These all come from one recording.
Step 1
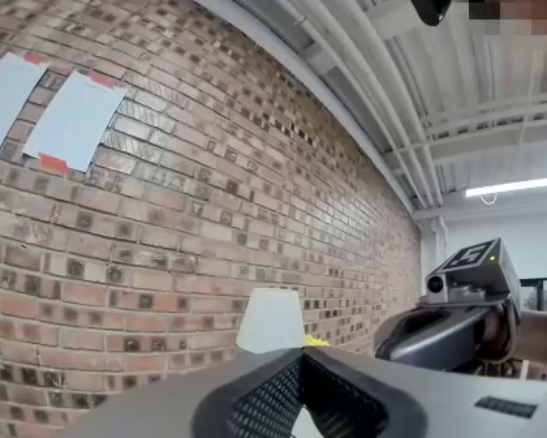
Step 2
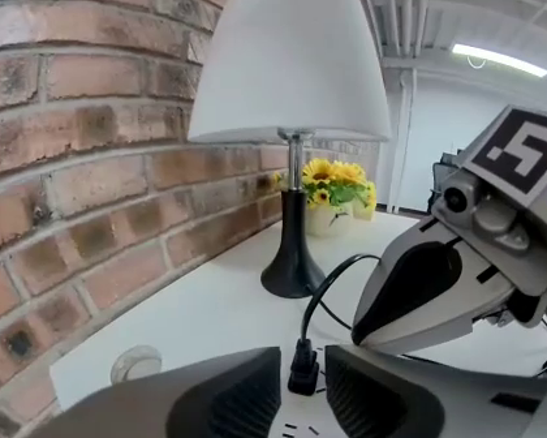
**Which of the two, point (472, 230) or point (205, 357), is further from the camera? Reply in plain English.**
The farther one is point (205, 357).

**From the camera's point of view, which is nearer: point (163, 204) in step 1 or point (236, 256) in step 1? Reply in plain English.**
The nearer one is point (163, 204) in step 1.

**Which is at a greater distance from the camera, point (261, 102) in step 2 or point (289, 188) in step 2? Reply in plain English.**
Point (289, 188) in step 2, it's more distant.

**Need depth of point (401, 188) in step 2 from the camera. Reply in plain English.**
About 2999mm.

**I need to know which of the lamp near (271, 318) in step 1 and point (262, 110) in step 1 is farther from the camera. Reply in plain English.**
Point (262, 110) in step 1 lies farther out.

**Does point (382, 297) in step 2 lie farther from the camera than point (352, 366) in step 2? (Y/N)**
Y.

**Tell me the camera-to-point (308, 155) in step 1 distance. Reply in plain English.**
It's 1076mm away.

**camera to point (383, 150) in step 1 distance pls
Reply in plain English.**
Its depth is about 2370mm.

